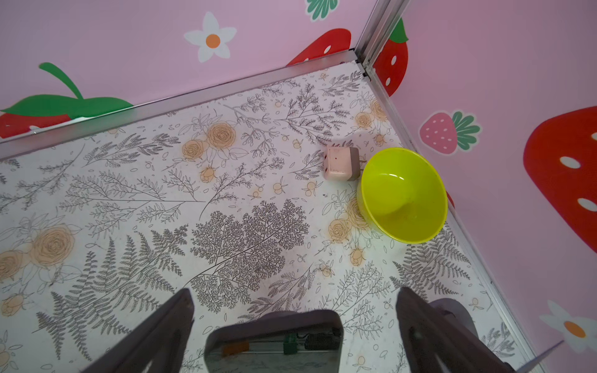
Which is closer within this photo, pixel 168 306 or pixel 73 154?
pixel 168 306

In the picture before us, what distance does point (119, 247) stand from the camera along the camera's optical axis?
9.42 inches

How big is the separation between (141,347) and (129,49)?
0.974 ft

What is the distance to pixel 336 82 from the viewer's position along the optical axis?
0.353 meters

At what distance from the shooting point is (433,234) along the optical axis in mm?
245

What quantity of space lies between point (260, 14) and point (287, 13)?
4.0 cm

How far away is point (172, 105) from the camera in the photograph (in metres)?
0.303

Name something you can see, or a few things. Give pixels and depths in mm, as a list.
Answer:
- phone (273, 342): 101 mm

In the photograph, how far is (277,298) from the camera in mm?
249

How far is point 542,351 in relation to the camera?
0.967ft

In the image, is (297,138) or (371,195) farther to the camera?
(297,138)

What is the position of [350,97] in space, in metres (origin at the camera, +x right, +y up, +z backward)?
(0.094, 0.131, -0.350)

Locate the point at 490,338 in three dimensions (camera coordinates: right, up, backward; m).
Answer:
(0.256, -0.192, -0.273)

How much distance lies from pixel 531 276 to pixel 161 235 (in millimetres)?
494

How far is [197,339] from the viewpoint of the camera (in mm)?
227

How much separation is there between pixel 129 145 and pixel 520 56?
47.3cm

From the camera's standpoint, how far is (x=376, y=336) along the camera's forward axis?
25.3 cm

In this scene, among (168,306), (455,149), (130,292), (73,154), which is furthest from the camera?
(455,149)
